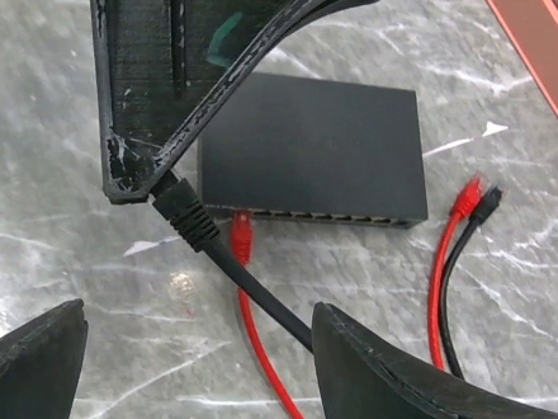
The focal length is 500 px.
For alignment with the connector located at x=490, y=199, what lateral step should the arm take, in centimetres? Tell me briefly.
Roughly 21.2 cm to the right for the connector located at x=490, y=199.
What distance separates the connector located at x=490, y=199 from the camera, in centimetres? Tell me briefly.
It's 37.4 cm away.
